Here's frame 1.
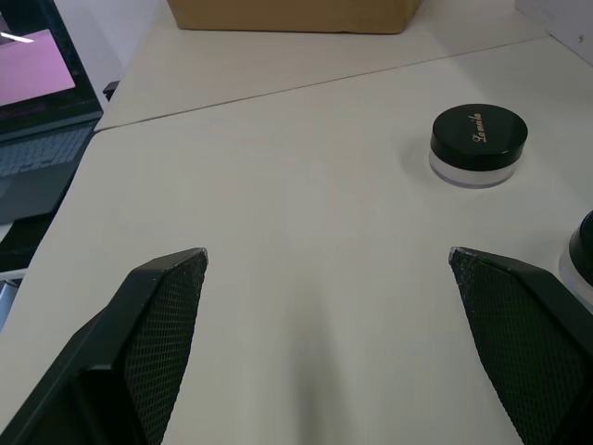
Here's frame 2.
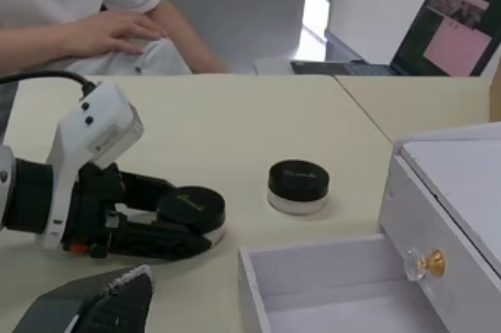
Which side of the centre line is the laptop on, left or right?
right
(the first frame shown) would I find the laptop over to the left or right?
left
